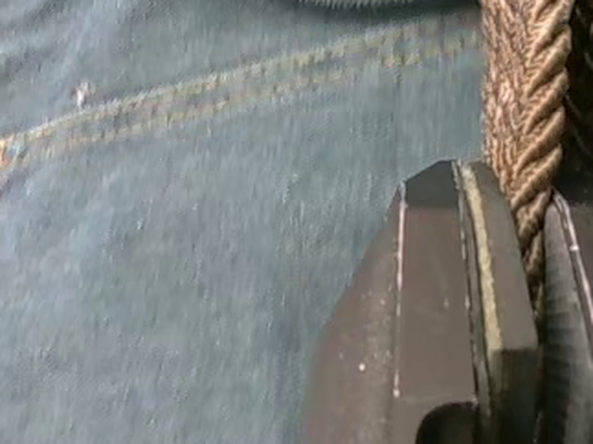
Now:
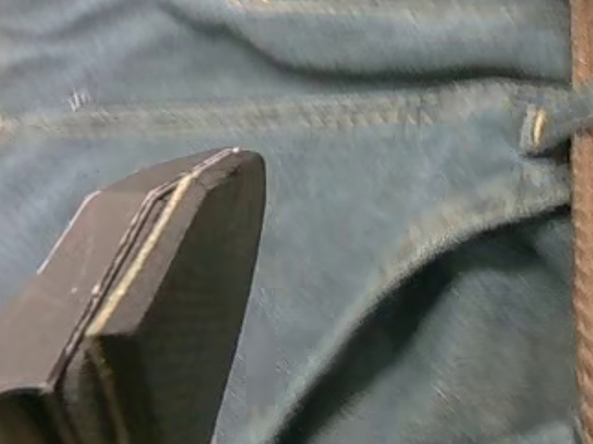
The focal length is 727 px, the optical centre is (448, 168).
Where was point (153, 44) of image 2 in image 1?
[146, 3]
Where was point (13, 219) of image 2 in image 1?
[56, 262]
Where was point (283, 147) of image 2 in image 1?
[360, 103]
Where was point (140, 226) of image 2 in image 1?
on the gripper
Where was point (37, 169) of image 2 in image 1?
[63, 193]
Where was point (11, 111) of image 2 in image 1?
[12, 125]
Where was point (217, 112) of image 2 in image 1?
[257, 73]
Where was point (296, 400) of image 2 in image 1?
out of view
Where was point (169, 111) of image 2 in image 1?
[196, 84]
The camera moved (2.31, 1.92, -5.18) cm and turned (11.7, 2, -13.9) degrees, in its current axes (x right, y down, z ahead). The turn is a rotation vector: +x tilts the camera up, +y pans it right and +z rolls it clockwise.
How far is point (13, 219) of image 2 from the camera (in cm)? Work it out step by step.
In image 1: (56, 262)
Lens distortion: small
With the camera's turn undone = (56, 262) rotated by (-11.7, -2, 13.9) degrees = (-22, 313)
Disparity in y = 313 − 219 = 94 px
Pixels from centre = 313 − 168 = 145 px
Depth = (focal length × move down − pixels from centre × move ahead) / disparity = (727 × 1.92 − 145 × (-5.18)) / 94 = (1395.84 − (-751.1)) / 94 = 2146.94 / 94 = 22.8 cm
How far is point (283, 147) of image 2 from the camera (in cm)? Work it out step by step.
In image 1: (360, 103)
Lens distortion: small
With the camera's turn undone = (360, 103) rotated by (-11.7, -2, 13.9) degrees = (335, 228)
Disparity in y = 228 − 147 = 81 px
Pixels from centre = 228 − 168 = 60 px
Depth = (focal length × move down − pixels from centre × move ahead) / disparity = (727 × 1.92 − 60 × (-5.18)) / 81 = (1395.84 − (-310.8)) / 81 = 1706.64 / 81 = 21.1 cm
